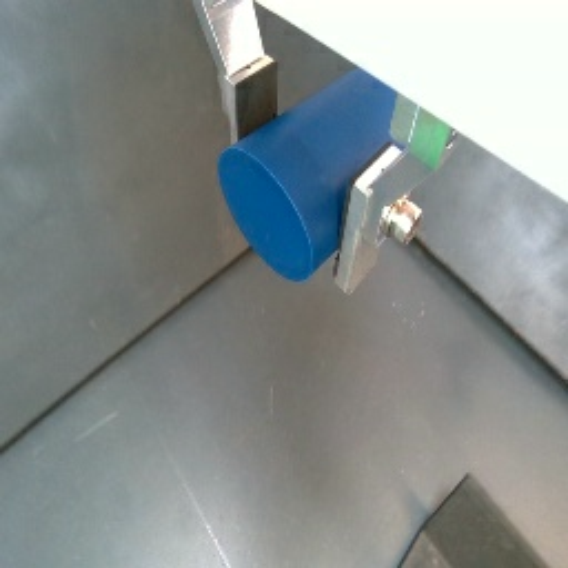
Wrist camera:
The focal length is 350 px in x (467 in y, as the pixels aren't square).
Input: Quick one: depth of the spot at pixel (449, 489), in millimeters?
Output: 235 millimeters
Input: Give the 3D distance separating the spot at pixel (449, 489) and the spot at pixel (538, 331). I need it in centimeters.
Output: 12.4 centimeters
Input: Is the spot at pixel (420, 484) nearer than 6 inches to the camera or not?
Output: no
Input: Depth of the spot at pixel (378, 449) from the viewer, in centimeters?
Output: 24.5 centimeters
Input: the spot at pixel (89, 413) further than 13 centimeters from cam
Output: yes
